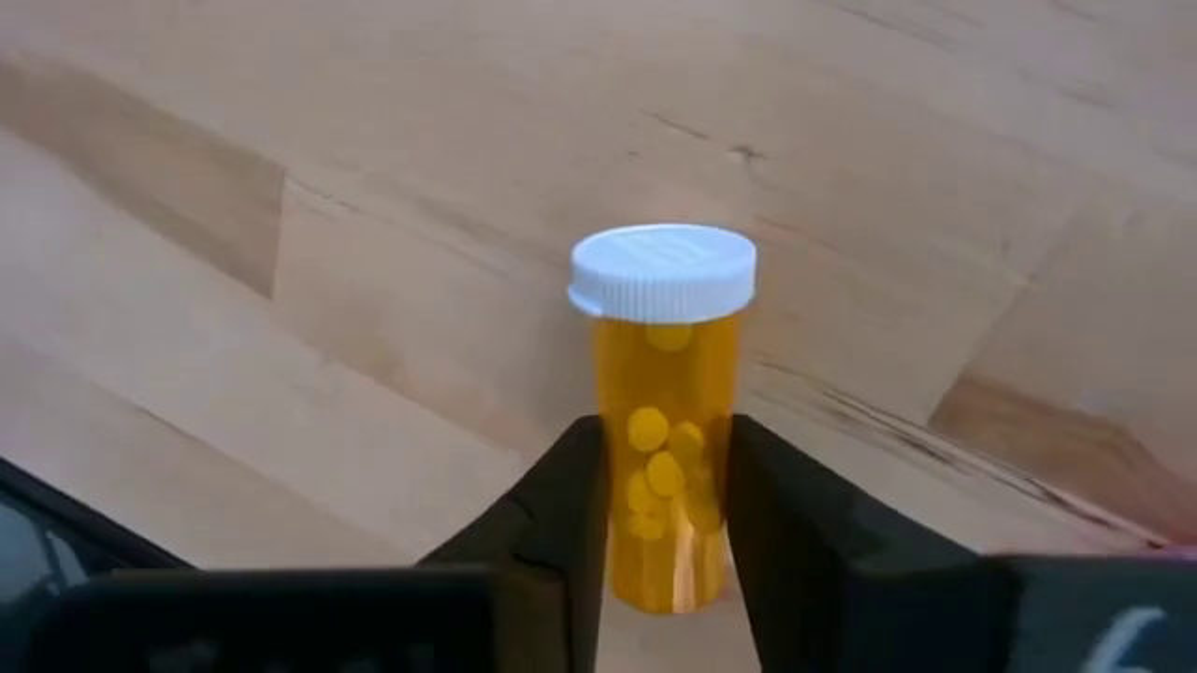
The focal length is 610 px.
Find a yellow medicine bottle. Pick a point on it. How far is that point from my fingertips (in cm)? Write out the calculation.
Where the fingertips would meet: pixel (669, 440), depth ≈ 10.9 cm
Yellow medicine bottle: pixel (663, 283), depth ≈ 8.4 cm
Forward = object depth - fingertip depth = 8.4 - 10.9 = -2.5 cm
Right of the fingertips ≈ -0.3 cm
Down from the fingertips ≈ -2.6 cm
Total distance = √(forward² + right² + down²) = √((-2.5)² + (-0.3)² + (-2.6)²) = 3.6 cm
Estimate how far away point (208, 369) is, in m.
0.137
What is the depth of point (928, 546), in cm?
6.1
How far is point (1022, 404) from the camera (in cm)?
8.9
